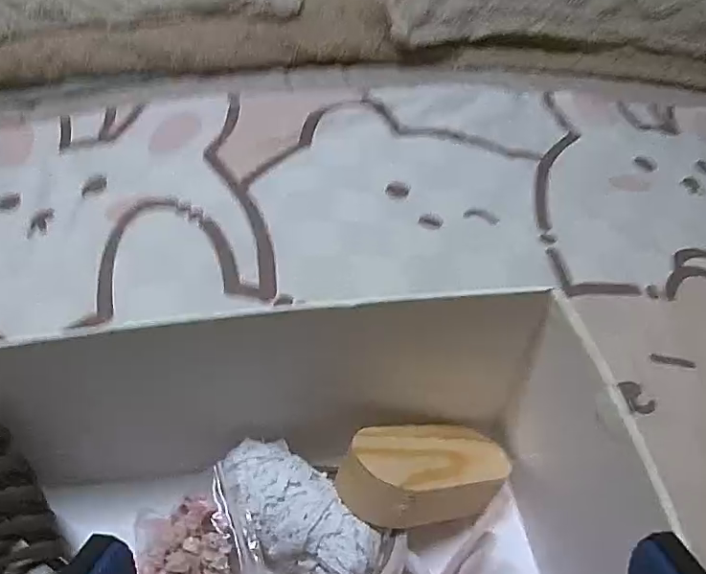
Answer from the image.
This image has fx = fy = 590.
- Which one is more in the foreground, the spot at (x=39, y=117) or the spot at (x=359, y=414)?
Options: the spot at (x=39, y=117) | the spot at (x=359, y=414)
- the spot at (x=359, y=414)
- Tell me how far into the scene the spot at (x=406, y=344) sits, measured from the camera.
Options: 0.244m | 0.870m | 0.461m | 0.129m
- 0.244m
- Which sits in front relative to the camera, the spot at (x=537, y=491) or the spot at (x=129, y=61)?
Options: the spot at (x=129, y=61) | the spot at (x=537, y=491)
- the spot at (x=537, y=491)
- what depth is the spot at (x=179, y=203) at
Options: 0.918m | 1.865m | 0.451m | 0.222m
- 0.451m
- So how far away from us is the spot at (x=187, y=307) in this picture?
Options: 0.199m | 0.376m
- 0.376m
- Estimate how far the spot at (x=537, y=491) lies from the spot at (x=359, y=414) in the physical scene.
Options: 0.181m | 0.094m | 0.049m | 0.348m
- 0.094m
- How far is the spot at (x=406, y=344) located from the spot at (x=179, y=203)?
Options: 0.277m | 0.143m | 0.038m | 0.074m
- 0.277m
